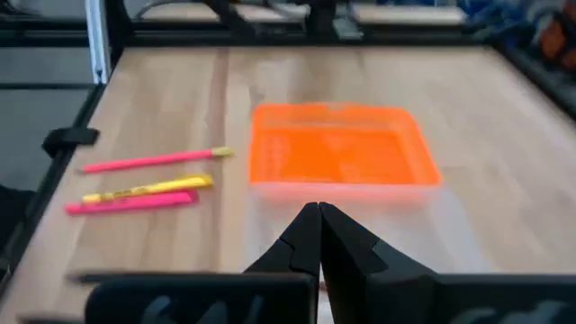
Q: I want to know how far the pink pen at <176, 198> is from the camera.
A: 31.4 centimetres
Q: Moving forward 43 centimetres along where it's aimed, does the hand stay short of the yellow marker at <194, 181>? Answer yes or no.
A: No
Q: Is the yellow marker at <194, 181> left or right of the gripper, and by how much?
A: Left: 11.7 centimetres
